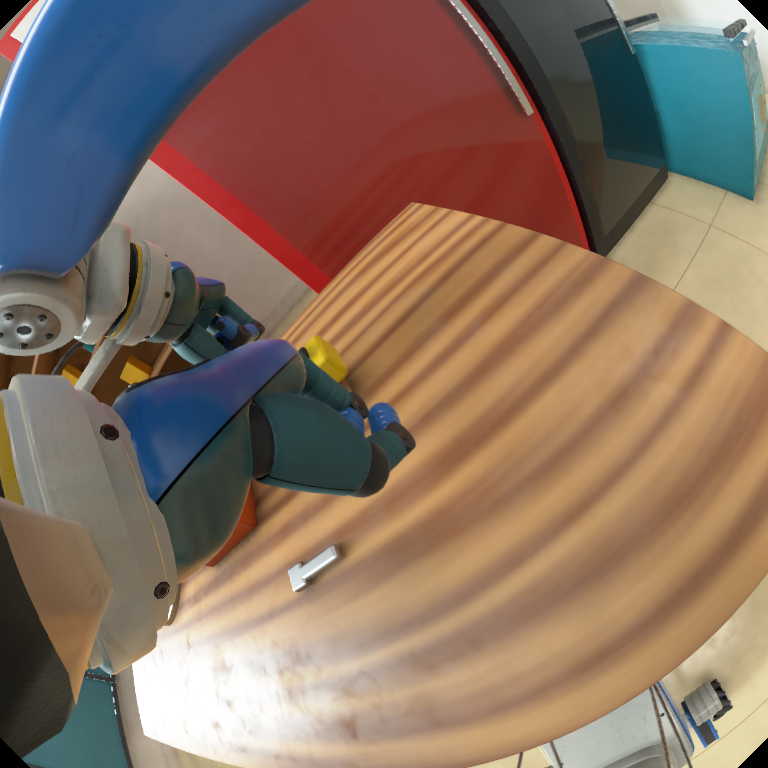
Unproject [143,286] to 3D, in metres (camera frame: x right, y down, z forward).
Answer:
(-0.130, -0.053, 0.130)

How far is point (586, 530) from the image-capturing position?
5.56 inches

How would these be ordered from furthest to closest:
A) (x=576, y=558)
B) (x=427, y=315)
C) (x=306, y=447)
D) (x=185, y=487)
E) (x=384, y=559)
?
(x=427, y=315)
(x=384, y=559)
(x=576, y=558)
(x=306, y=447)
(x=185, y=487)

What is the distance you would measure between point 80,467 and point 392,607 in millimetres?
225

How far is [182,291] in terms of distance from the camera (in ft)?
0.523

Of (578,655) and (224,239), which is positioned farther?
(224,239)

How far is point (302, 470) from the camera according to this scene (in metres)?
0.085

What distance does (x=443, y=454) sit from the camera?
230 mm

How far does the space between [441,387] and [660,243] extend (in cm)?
137.2

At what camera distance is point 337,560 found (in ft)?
0.771

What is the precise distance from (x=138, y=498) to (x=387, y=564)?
21.3 centimetres

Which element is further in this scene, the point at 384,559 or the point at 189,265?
the point at 189,265

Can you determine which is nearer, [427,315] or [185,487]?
[185,487]

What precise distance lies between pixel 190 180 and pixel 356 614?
2.473ft

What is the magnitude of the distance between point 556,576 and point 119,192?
264 mm

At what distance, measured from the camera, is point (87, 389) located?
0.132 metres

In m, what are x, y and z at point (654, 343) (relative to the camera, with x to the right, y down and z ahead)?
(0.184, -0.027, 0.157)

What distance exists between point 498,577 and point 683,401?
15.9 cm

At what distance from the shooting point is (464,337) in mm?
272

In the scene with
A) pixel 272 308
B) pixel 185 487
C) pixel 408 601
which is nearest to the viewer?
pixel 185 487

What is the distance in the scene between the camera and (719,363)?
0.118 m

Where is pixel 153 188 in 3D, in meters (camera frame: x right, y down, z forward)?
(-1.845, -1.565, 1.692)

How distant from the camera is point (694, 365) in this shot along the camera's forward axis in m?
0.131
